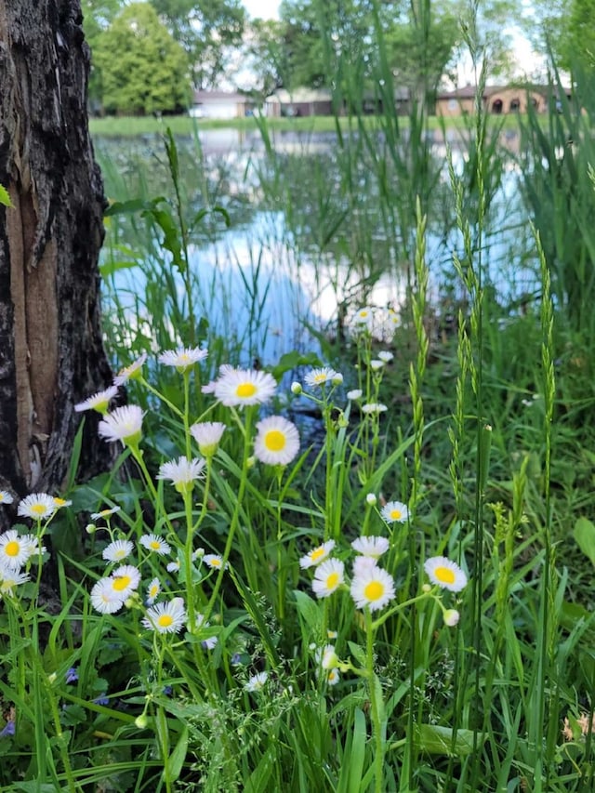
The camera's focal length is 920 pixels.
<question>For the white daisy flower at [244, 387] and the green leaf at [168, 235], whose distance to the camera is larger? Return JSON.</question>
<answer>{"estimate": "green leaf"}</answer>
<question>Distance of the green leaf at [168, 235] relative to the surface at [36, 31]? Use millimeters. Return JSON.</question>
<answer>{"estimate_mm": 136}</answer>
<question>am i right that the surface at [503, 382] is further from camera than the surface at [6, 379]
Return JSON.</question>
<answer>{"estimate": true}</answer>
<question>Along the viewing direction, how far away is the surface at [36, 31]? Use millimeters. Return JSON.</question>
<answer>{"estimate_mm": 477}</answer>
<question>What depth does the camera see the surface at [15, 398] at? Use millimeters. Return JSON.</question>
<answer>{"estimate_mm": 493}</answer>
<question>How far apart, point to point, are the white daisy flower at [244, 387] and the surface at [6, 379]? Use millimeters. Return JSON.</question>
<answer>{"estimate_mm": 187}</answer>
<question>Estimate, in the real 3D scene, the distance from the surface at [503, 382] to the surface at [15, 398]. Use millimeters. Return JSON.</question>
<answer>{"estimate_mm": 375}</answer>
